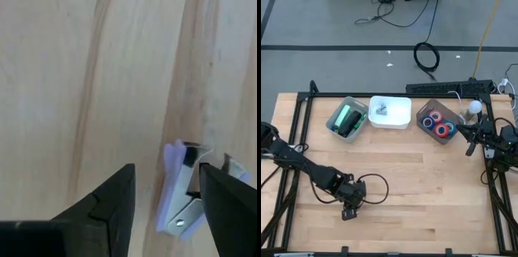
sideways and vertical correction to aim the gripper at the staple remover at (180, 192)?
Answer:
0.9 centimetres to the right and 1.8 centimetres down
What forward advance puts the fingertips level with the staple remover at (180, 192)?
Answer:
Approx. 0.9 centimetres
